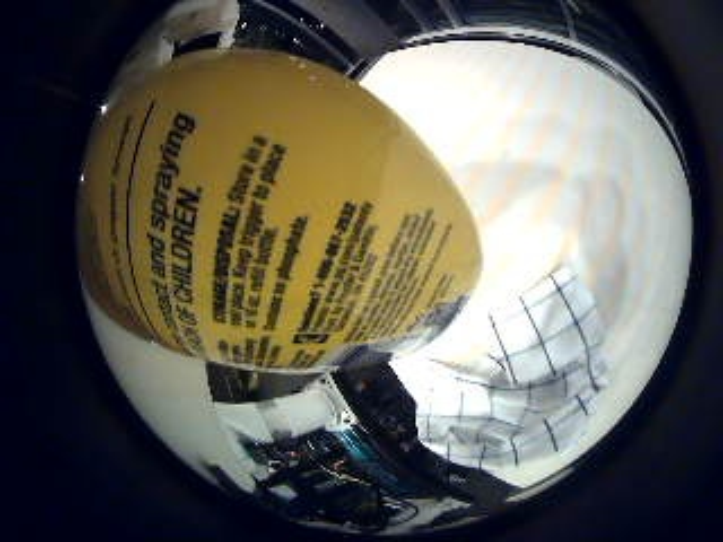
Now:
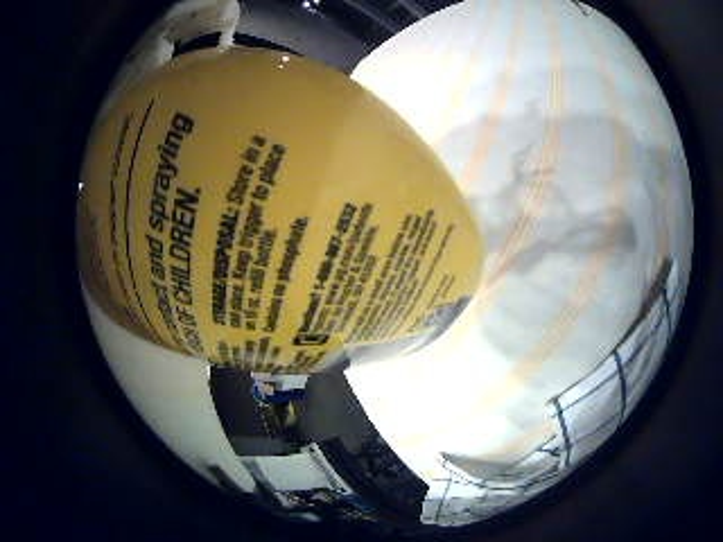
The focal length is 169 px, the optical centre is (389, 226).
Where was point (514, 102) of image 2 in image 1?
[501, 165]
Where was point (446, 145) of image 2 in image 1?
[455, 177]
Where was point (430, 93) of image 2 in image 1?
[452, 131]
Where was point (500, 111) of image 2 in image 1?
[492, 168]
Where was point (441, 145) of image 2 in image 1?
[452, 176]
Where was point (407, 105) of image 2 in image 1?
[434, 132]
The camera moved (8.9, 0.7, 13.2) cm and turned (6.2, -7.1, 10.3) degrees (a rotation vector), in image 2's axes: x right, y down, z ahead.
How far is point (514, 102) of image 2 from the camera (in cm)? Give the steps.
In image 1: (501, 165)
Lens distortion: too large to triangulate
Estimated depth ≈ 12.7 cm
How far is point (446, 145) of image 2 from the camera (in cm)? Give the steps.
In image 1: (455, 177)
Lens distortion: too large to triangulate
Estimated depth ≈ 18.9 cm
